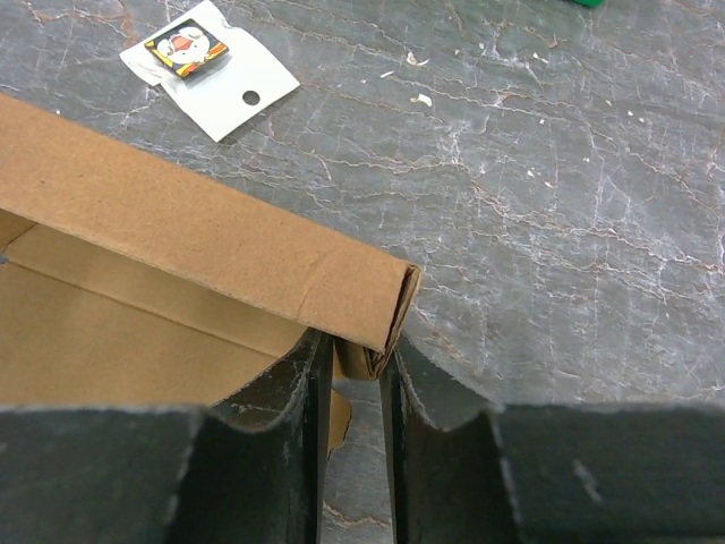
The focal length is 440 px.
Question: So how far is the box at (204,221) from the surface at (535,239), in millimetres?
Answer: approximately 160mm

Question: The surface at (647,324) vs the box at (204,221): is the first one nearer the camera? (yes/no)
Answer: no

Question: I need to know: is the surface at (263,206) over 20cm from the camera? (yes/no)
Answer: no

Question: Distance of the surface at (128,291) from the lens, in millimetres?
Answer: approximately 165mm

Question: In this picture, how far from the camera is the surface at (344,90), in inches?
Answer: approximately 8.5in

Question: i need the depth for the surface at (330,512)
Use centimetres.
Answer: approximately 16.2cm

